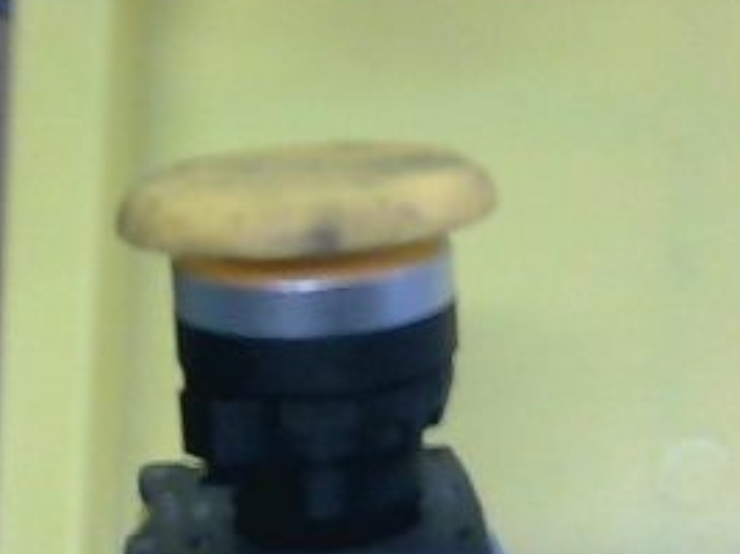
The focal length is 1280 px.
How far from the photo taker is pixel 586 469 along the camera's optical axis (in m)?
0.259

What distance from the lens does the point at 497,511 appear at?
256 mm

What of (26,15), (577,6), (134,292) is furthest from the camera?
(577,6)

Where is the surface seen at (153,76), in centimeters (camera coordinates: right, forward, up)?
(-3.6, 20.9, 3.3)

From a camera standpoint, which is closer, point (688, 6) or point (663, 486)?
point (688, 6)

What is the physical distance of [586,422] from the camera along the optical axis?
256 millimetres

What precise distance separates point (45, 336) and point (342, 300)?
2.89 inches

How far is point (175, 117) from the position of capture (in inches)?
8.57

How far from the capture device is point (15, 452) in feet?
0.640

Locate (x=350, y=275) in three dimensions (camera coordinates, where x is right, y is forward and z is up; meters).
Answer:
(-0.002, 0.138, 0.000)

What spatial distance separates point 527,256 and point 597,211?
0.016 m

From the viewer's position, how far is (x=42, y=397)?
19.6 centimetres

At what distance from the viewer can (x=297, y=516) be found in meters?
0.142

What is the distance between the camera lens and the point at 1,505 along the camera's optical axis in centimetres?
19.7

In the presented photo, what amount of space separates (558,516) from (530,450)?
1.5 cm

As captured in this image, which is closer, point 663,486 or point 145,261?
point 145,261

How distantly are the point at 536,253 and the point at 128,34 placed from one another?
0.091 m

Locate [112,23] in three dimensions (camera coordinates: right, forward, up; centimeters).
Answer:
(-3.8, 18.7, 3.8)

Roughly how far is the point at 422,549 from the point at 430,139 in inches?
4.19

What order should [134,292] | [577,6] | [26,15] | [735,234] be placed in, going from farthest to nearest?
1. [735,234]
2. [577,6]
3. [134,292]
4. [26,15]

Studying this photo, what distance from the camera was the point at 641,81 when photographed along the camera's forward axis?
243 mm

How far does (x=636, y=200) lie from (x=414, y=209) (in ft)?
0.388

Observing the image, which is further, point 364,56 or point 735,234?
point 735,234
